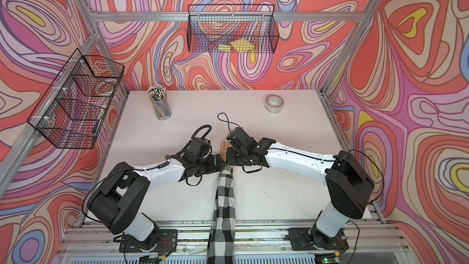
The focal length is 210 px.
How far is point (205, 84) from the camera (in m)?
1.235
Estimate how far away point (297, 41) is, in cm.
103.8
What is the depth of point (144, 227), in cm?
60.9
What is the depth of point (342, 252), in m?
0.720
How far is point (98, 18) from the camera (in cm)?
89.2
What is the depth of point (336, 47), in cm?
106.4
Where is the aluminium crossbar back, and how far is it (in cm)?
(95, 16), 89.5 cm
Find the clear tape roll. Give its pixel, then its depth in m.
(274, 103), 1.162 m
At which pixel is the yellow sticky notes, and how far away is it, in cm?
(242, 45), 93.1 cm
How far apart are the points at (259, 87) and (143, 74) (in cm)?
67.6
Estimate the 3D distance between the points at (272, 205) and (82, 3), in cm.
111.9
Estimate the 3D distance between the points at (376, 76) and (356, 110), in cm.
18.2
